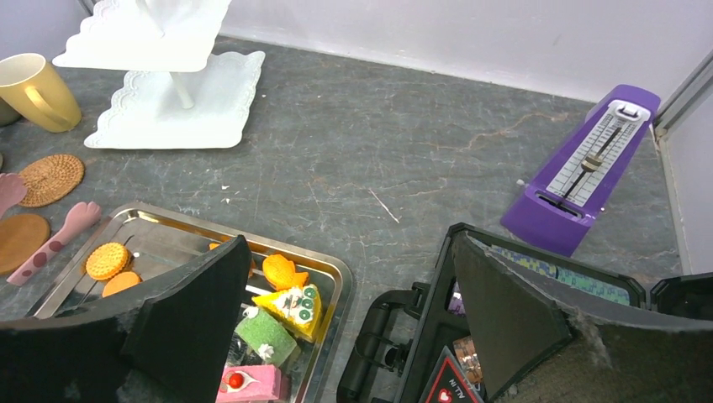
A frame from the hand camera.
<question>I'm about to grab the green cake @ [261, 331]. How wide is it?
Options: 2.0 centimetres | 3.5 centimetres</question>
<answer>3.5 centimetres</answer>
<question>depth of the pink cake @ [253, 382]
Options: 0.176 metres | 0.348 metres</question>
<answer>0.348 metres</answer>
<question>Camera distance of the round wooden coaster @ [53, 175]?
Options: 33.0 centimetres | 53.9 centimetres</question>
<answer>53.9 centimetres</answer>
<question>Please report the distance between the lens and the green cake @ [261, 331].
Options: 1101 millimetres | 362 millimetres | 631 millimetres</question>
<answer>362 millimetres</answer>
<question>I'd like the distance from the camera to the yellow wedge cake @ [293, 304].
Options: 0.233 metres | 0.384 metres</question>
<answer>0.384 metres</answer>
